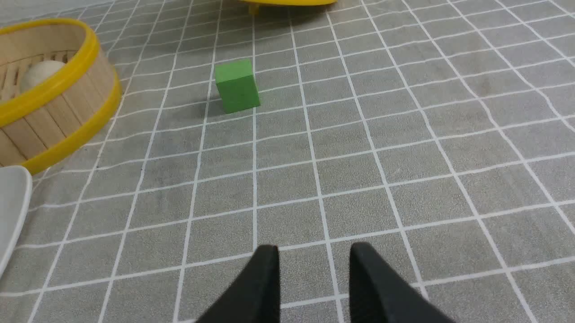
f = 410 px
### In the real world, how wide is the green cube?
35 mm.

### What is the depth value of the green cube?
390 mm.

